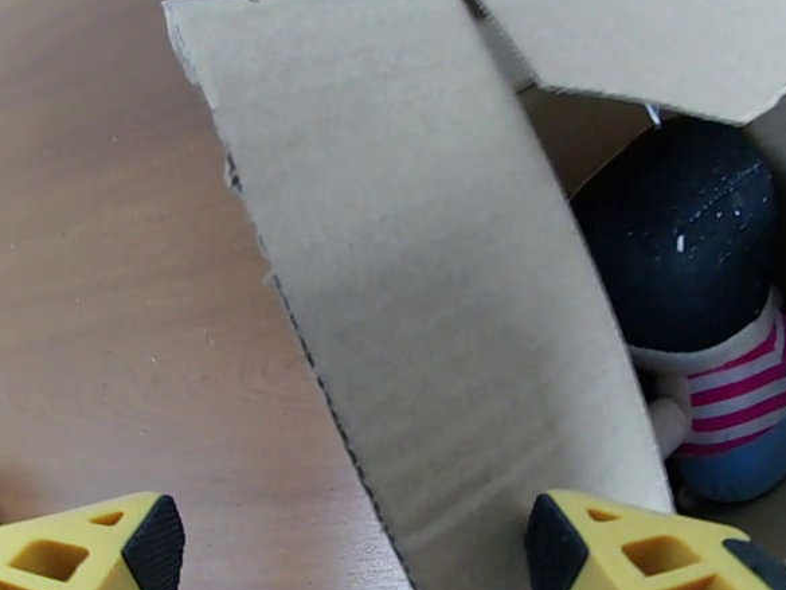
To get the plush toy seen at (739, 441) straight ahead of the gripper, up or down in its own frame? In the end effector's frame, the vertical direction toward the plush toy seen at (739, 441) is down.
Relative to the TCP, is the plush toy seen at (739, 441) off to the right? yes
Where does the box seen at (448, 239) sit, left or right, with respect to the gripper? To line up with the box seen at (448, 239), the gripper must shift right.
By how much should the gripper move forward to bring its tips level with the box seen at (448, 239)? Only counting the approach direction, the box seen at (448, 239) is forward of the fingertip plane by 3.5 centimetres.
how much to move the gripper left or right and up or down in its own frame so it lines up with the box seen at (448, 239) In the tool frame, pointing the fingers straight at the box seen at (448, 239) calls for a shift of 1.4 centimetres right and 3.5 centimetres up.
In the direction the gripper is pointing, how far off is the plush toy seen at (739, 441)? Measured along the approach axis, the fingertips are short of the plush toy seen at (739, 441) by 6.1 centimetres.
